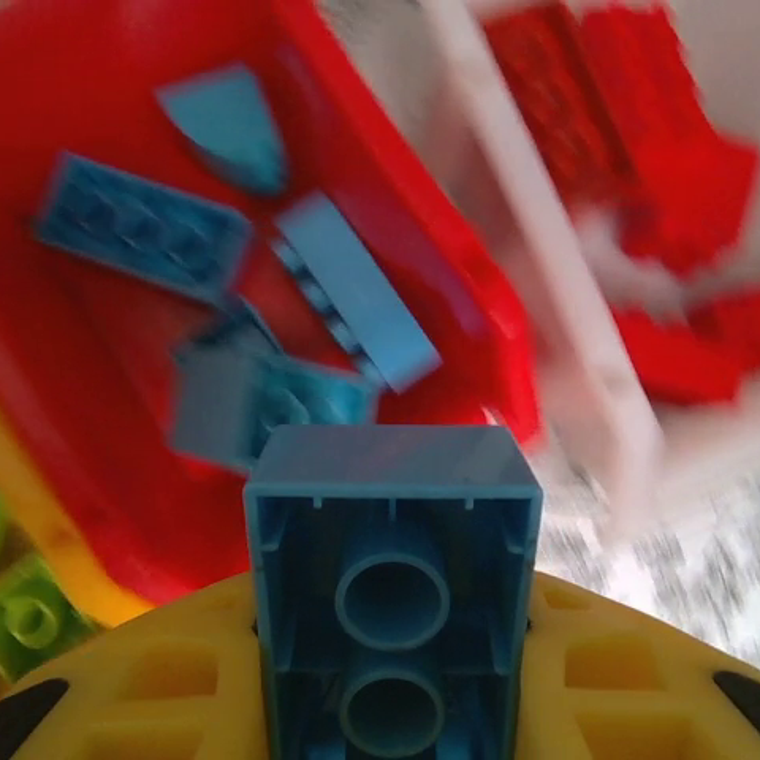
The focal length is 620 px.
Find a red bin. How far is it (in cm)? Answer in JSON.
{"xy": [40, 380], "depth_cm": 15.3}
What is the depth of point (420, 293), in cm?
18.9
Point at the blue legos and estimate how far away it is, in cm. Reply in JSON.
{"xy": [143, 230], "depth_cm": 20.5}
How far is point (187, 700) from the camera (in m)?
0.061
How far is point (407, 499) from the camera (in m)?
0.074
